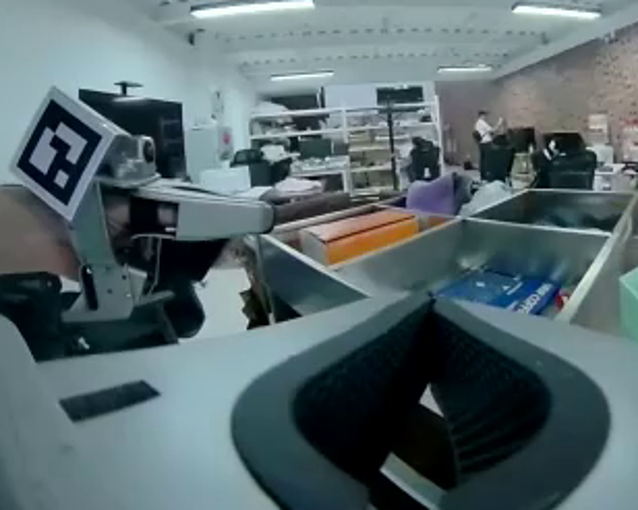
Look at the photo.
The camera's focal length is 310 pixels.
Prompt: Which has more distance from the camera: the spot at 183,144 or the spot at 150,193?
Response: The spot at 183,144.

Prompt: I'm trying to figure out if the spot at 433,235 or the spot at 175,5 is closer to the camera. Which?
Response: The spot at 433,235.

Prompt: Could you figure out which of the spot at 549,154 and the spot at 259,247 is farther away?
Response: The spot at 549,154.

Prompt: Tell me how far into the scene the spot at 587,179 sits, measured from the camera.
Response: 5 feet.

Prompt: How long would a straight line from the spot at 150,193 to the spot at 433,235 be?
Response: 1 foot.

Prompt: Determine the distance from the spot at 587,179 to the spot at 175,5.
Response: 14 feet.

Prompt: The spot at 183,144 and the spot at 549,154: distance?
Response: 11 feet.

